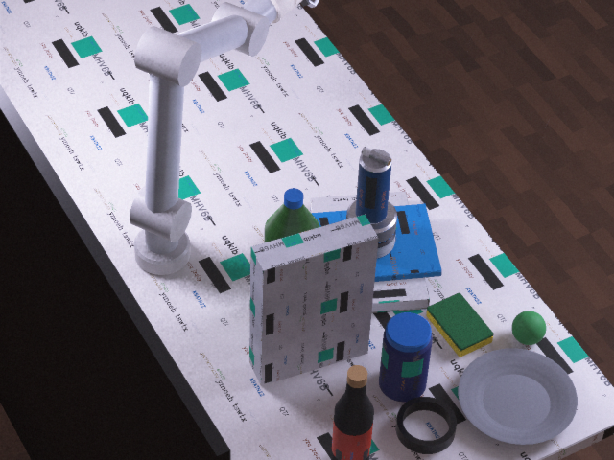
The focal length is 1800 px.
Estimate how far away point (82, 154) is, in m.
3.24
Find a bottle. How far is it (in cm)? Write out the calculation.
Position in the image: (353, 419)
Edges: (334, 411), (373, 414)
Size in the image = √((373 − 334)² + (414 − 411)²) = 39 px
Actual size ≈ 5.9 cm
Distance = focal length × actual size ÷ size in the image = 1800 × 5.9 ÷ 39 = 272.3 cm
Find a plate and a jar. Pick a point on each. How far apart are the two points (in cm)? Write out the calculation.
Plate: at (517, 396), depth ≈ 290.5 cm
Jar: at (405, 356), depth ≈ 280.1 cm
Difference in the image plane ≈ 20.0 cm
Depth difference = 290.5 − 280.1 = 10.4 cm
Total distance = √(difference in the image plane² + depth difference²) = √(20.0² + 10.4²) = 22.5 cm
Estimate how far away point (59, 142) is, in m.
3.26
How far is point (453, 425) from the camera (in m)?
2.84
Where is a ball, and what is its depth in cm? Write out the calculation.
Position in the image: (529, 328)
Edges: (511, 327), (545, 327)
Size in the image = 545 − 511 = 34 px
Actual size ≈ 5.5 cm
Distance = focal length × actual size ÷ size in the image = 1800 × 5.5 ÷ 34 = 291.2 cm
